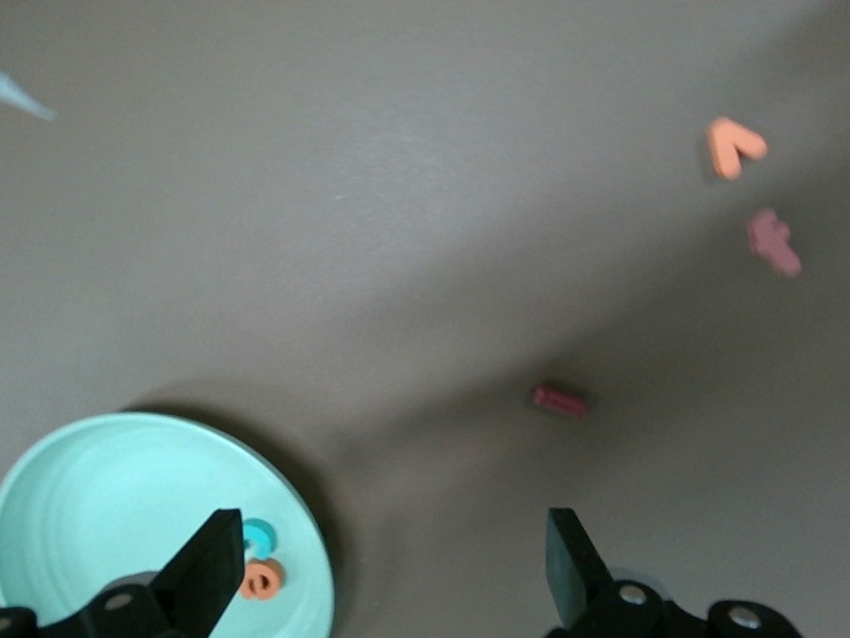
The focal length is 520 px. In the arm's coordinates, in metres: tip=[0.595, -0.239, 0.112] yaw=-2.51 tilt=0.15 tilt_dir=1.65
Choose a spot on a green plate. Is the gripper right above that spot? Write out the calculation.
Green plate: pixel (80, 493)
Spot straight below the gripper: (427, 392)
Gap right in the picture ≈ -0.206 m
Gap up in the picture ≈ -0.061 m
Picture right, in the arm's axes = (cos(yaw), sin(yaw)) = (cos(-2.51), sin(-2.51)) = (-0.807, -0.590)
Picture up, in the arm's axes = (-sin(yaw), cos(yaw)) = (0.590, -0.807)
Move = gap right × picture right + gap up × picture up = -0.206 × (-0.807, -0.590) + (-0.061) × (0.590, -0.807) = (0.130, 0.171) m
New position = tip + move = (0.595, -0.239) + (0.130, 0.171) = (0.725, -0.068) m
Distance to move = √(0.130² + 0.171²) = 0.215 m
Lined up (within 0.02 m)? 0.215 ≥ 0.02, so no
